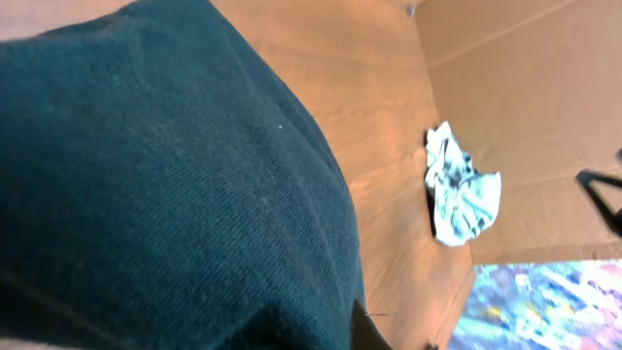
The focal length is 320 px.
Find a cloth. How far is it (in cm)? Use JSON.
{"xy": [465, 190], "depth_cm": 74.4}
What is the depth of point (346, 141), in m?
0.521
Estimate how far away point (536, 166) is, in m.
0.784
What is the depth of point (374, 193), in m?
0.563
